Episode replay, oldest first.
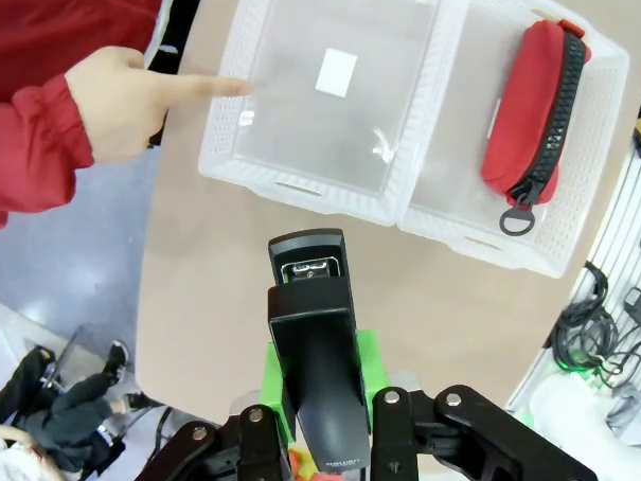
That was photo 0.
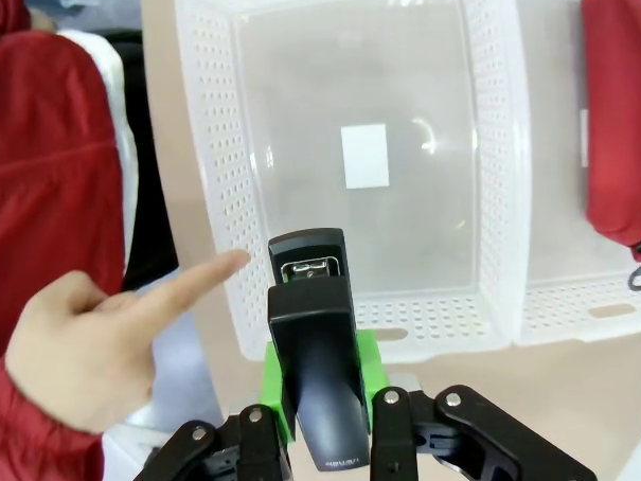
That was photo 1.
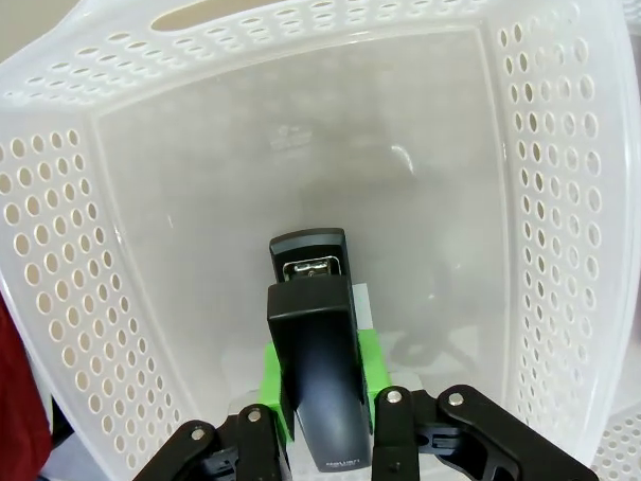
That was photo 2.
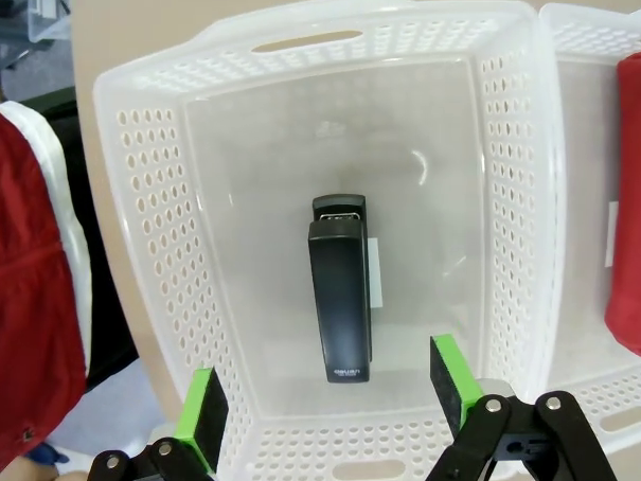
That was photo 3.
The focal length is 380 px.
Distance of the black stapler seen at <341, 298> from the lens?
20.4cm.
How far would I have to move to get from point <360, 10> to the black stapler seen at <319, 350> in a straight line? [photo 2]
11.6cm.
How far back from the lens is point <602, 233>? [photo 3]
22.6cm.
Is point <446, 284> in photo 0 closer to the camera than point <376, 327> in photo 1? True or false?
False.
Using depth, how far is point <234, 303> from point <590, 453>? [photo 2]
18.4cm.
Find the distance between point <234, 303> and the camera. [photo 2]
18.1cm.
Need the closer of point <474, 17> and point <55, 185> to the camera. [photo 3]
Point <474, 17>.
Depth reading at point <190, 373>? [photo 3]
21.8cm.
